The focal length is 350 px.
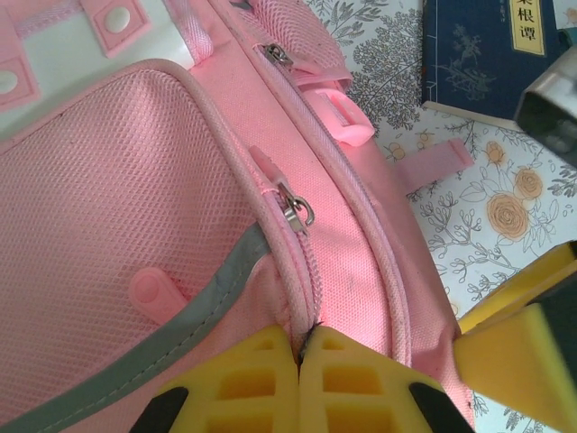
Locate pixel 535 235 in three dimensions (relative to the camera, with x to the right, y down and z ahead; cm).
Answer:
(20.0, 1.5, 28.4)

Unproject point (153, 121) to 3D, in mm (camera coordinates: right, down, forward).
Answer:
(-46, -32, 116)

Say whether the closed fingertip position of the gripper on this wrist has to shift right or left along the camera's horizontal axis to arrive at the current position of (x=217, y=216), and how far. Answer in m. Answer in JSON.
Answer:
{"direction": "left", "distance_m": 0.024}

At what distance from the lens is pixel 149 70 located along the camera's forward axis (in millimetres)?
116

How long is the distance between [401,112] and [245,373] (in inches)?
10.53

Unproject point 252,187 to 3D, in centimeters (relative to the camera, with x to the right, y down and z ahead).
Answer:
(-1.0, -0.8, 9.5)

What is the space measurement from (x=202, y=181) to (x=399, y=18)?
11.79 inches

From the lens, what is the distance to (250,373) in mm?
71

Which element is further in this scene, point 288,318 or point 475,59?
point 475,59

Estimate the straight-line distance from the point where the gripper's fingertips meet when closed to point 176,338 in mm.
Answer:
34

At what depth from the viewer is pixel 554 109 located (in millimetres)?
133

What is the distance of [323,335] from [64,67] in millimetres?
133

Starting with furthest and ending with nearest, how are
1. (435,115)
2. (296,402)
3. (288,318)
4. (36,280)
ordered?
(435,115) → (36,280) → (288,318) → (296,402)

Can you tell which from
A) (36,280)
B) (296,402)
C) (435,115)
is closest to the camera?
(296,402)

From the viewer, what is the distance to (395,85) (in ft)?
0.970

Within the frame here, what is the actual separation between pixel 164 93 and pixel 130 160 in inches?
0.97

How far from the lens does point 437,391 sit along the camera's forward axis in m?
0.061

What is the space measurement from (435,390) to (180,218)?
84mm

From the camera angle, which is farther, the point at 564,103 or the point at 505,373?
the point at 564,103

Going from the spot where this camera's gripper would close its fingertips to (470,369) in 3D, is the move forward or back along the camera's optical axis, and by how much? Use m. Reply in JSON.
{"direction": "forward", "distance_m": 0.024}

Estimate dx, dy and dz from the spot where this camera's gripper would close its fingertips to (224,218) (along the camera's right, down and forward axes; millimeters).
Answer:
(-22, -34, 10)

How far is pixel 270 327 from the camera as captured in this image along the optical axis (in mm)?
90

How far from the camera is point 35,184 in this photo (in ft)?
0.377

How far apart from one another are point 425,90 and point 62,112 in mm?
270

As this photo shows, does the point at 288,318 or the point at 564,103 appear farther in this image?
the point at 564,103

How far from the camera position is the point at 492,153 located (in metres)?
0.298

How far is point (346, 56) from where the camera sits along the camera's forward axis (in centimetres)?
29.3
